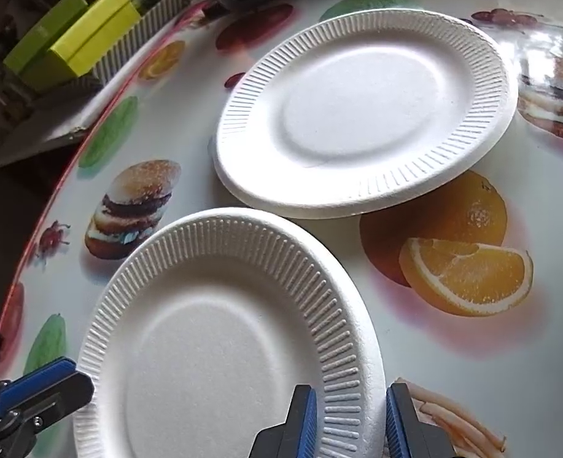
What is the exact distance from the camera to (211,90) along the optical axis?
11.77 inches

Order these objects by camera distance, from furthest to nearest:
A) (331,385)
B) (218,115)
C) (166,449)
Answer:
(218,115)
(166,449)
(331,385)

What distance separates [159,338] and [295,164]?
0.112 meters

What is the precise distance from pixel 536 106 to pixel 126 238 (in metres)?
0.263

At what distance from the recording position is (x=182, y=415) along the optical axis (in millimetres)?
150

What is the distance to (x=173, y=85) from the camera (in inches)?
13.40

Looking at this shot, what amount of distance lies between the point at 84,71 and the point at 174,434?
1.753 ft

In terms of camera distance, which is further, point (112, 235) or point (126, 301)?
point (112, 235)

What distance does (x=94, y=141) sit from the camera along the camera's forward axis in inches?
14.25

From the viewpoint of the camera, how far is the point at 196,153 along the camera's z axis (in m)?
0.257

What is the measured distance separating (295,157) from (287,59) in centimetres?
9.1

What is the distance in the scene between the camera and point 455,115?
17.0 cm

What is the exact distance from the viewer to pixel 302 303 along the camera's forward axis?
0.136 meters

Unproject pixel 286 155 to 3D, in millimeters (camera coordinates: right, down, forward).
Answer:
(2, -41, 207)

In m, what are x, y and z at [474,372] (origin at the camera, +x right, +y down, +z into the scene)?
(0.068, 0.050, 0.115)

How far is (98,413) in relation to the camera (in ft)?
0.545

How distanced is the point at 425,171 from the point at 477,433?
4.16 inches

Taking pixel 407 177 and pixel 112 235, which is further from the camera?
pixel 112 235

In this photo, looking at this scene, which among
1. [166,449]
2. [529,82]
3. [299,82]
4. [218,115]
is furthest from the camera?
[218,115]

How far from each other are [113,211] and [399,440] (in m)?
0.259

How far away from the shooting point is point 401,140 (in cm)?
17.9

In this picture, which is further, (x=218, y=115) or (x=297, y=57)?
(x=218, y=115)

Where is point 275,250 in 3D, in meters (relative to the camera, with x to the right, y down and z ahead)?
(-0.002, 0.008, 0.148)
